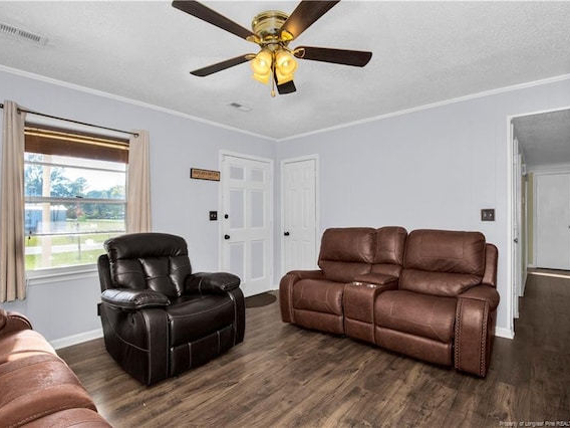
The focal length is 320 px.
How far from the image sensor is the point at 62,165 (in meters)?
3.04

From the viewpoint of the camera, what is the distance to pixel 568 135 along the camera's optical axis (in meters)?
3.98

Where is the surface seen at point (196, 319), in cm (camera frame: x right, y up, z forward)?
(-68, -81, 241)

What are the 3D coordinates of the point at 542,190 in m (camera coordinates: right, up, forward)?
(5.55, 0.51, 6.83)

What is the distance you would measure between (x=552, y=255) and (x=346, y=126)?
579 cm

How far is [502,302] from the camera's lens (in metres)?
3.14

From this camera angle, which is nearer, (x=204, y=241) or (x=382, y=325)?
(x=382, y=325)

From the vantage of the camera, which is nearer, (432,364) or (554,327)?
(432,364)

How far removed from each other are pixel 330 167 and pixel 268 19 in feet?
9.44

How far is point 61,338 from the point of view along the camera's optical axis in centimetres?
297

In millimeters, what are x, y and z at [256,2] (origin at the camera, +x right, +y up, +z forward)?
(-169, 1245, 1870)

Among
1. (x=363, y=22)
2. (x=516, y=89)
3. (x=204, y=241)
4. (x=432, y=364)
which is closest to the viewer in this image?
(x=363, y=22)

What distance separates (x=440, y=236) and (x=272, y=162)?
289cm

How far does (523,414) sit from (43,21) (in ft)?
12.7

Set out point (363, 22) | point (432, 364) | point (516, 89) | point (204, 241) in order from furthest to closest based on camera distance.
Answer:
point (204, 241) > point (516, 89) > point (432, 364) > point (363, 22)

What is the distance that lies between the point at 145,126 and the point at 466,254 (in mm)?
3585

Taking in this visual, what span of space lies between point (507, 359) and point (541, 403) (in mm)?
667

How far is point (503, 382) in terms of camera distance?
2.27 m

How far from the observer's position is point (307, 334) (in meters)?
3.26

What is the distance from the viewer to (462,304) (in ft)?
7.80

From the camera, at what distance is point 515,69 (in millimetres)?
2738

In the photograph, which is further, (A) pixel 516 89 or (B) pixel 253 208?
(B) pixel 253 208

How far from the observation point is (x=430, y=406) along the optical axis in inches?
79.2
